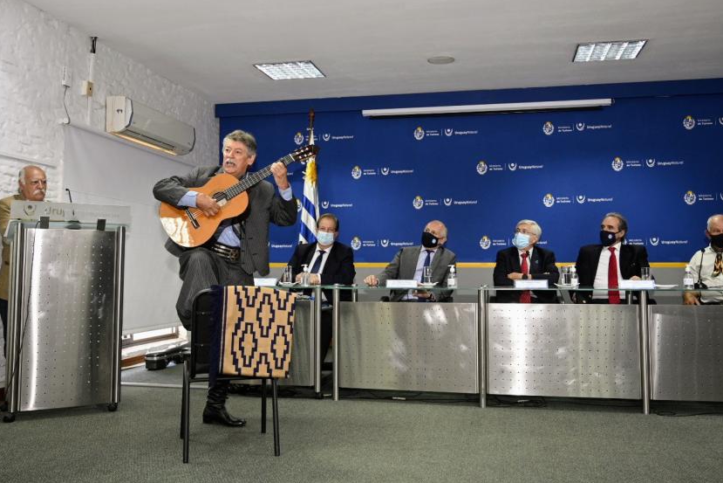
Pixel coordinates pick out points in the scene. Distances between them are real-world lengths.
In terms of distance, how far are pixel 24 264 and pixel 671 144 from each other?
6341mm

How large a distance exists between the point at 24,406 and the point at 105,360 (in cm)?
50

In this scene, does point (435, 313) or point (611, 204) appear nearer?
point (435, 313)

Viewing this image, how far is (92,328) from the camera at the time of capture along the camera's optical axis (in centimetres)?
409

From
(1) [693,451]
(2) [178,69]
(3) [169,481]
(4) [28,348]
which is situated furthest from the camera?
(2) [178,69]

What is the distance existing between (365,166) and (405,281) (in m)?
3.48

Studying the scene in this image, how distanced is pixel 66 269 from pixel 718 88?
6.55m

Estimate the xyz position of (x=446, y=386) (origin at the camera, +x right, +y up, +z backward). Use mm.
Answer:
(573, -979, -4429)

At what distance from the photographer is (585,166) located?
722cm

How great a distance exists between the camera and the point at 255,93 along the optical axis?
7654 millimetres

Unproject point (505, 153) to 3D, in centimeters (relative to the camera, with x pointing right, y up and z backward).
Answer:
(165, 101, -742)

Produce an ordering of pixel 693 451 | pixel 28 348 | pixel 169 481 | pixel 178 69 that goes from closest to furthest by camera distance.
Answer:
pixel 169 481 → pixel 693 451 → pixel 28 348 → pixel 178 69

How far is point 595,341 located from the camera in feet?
14.0

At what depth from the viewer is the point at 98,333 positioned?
4117 millimetres

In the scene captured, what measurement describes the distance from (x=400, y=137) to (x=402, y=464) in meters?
5.28

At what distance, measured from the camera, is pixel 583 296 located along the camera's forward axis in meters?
4.87

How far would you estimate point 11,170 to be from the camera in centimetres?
495

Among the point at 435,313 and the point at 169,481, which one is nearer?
the point at 169,481

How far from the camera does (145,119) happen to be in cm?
624

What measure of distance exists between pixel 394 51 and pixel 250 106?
8.38 ft

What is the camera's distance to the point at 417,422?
384 centimetres

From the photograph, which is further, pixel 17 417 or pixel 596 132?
pixel 596 132

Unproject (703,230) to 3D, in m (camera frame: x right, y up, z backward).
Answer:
(3.67, 0.12, -6.93)
